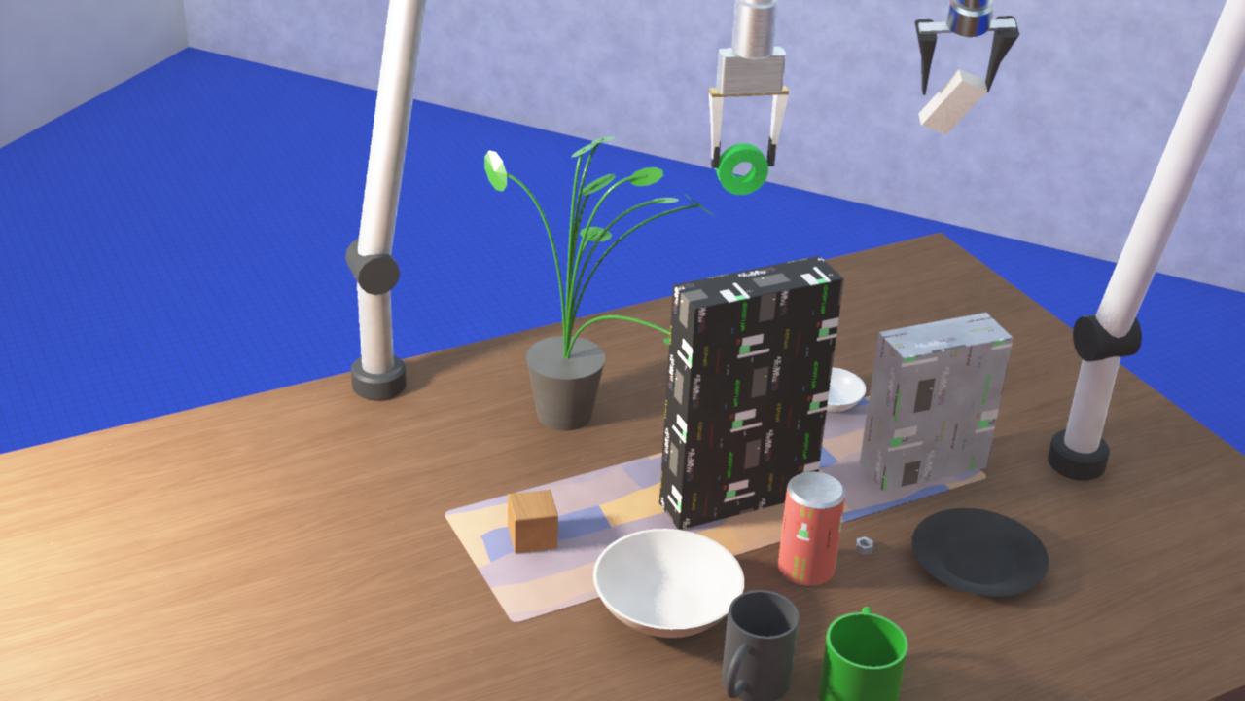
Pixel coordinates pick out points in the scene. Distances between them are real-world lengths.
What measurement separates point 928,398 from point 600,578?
1.542 feet

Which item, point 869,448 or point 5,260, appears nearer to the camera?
point 869,448

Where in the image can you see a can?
(811, 529)

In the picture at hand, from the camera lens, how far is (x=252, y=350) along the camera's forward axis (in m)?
3.82

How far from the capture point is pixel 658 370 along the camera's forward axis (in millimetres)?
2209

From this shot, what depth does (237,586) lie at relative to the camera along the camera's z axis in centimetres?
180.5

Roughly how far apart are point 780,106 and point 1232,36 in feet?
2.19

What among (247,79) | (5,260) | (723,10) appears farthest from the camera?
(247,79)

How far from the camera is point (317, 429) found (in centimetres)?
206.2

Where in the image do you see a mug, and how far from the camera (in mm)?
[863, 648], 1709 mm

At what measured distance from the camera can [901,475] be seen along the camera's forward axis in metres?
1.99

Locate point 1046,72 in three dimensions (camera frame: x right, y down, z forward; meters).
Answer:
(1.108, -0.727, 4.170)

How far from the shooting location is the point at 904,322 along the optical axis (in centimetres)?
233.9

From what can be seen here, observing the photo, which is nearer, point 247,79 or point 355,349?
point 355,349

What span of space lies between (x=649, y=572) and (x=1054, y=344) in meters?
0.80

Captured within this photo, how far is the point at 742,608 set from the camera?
1.70m

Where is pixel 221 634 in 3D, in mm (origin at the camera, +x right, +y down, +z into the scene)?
(-438, 310, 1740)

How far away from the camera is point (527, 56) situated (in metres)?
4.81

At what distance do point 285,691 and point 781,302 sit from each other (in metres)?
0.68
